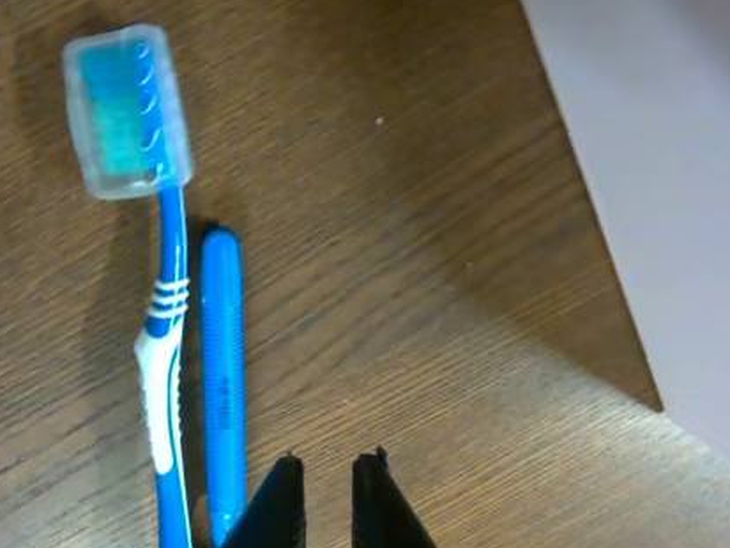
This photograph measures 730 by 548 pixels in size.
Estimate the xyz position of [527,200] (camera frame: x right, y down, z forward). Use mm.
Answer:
(47, -21, 171)

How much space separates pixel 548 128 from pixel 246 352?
0.108 metres

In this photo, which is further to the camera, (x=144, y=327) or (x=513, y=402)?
(x=513, y=402)

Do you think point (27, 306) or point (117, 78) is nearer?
point (117, 78)

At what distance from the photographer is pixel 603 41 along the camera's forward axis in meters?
0.133

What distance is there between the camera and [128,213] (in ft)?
0.476

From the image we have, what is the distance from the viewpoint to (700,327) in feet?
0.521

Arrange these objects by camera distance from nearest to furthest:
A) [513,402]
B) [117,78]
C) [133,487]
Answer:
[117,78], [133,487], [513,402]

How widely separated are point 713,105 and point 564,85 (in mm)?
49

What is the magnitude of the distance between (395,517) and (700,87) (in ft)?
0.329

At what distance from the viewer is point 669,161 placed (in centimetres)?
13.4

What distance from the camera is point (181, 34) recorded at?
0.138 m

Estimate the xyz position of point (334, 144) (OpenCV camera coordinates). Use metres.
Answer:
(-0.008, -0.035, 0.153)

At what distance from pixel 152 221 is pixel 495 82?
10.0 centimetres

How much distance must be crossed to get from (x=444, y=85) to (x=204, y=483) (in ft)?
0.438

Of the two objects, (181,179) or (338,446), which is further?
(338,446)

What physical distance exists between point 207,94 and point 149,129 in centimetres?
2.6

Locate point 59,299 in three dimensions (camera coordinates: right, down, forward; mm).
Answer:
(-81, 7, 146)

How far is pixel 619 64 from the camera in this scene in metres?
0.133

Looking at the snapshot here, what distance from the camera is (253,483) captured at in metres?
0.174

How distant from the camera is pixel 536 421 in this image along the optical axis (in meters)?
0.193

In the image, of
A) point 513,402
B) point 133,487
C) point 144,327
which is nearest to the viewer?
point 144,327

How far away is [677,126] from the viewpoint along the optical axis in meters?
0.126
